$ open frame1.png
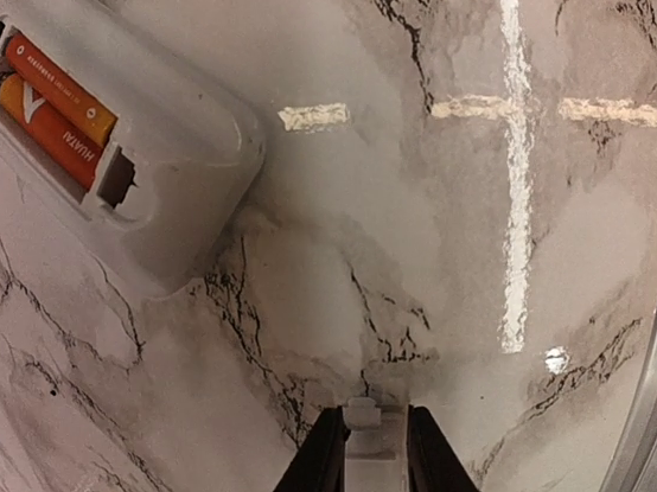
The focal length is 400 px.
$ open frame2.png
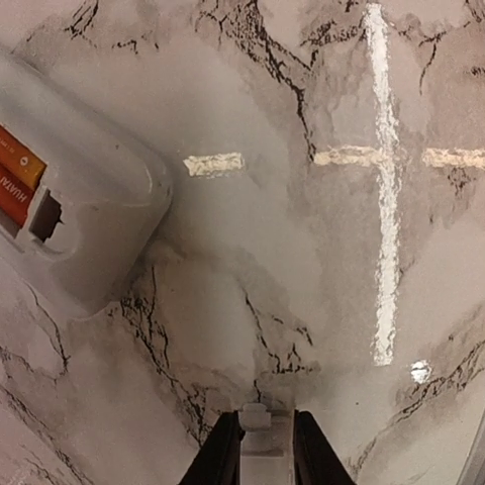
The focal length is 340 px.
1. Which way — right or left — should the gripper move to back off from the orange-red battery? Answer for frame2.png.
Right.
